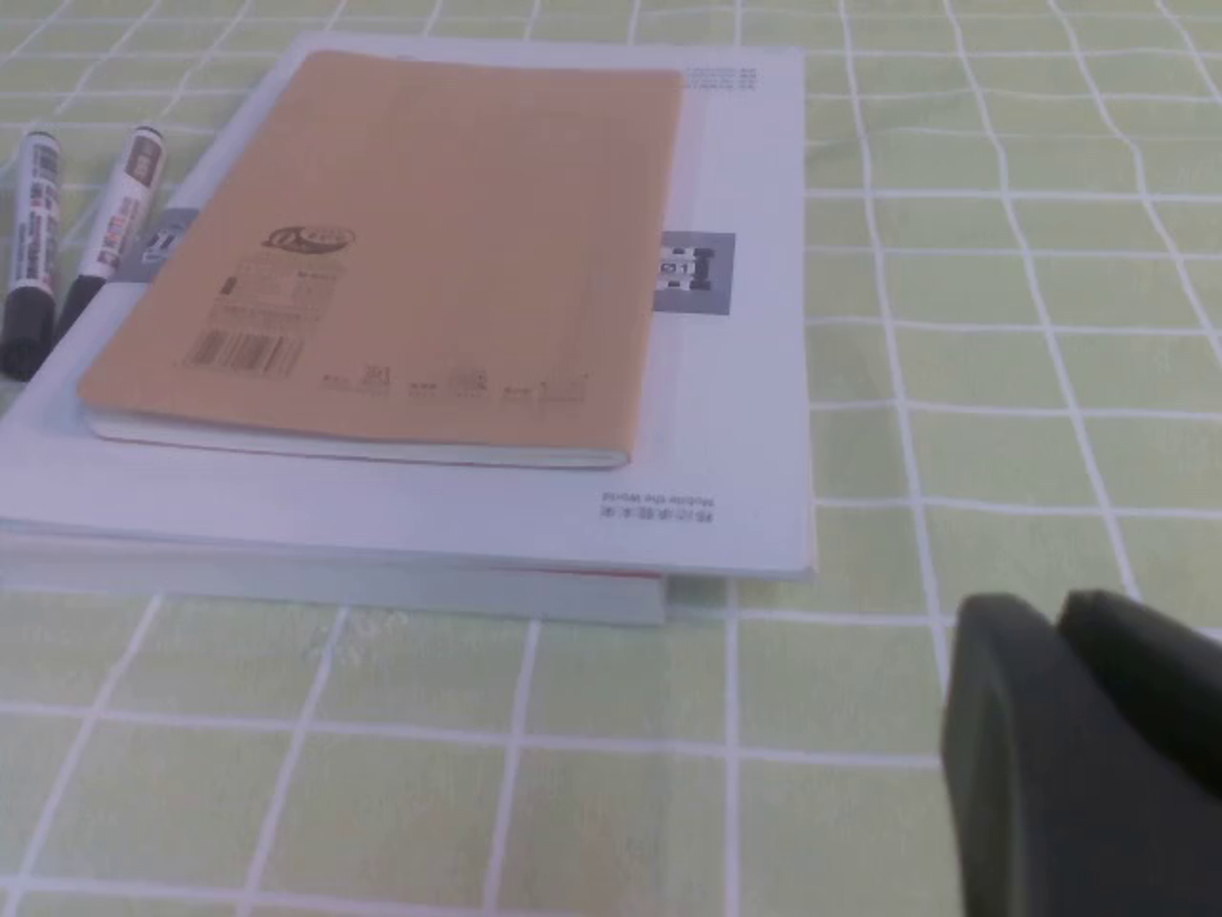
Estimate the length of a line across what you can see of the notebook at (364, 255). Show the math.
Actual size ~ 14.4 cm
Edges: (181, 244), (658, 273)
Apparent size = sqrt((658 - 181)**2 + (273 - 244)**2) = 478 px
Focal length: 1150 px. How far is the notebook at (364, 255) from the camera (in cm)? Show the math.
Depth = focal length * actual size / apparent size = 1150 * 14.4 / 478 = 34.6 cm
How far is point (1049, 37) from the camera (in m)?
0.51
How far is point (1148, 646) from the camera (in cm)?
10.1
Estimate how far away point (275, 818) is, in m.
0.24
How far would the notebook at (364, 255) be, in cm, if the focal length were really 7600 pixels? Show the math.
Depth = focal length * actual size / apparent size = 7600 * 14.4 / 478 = 229.0 cm
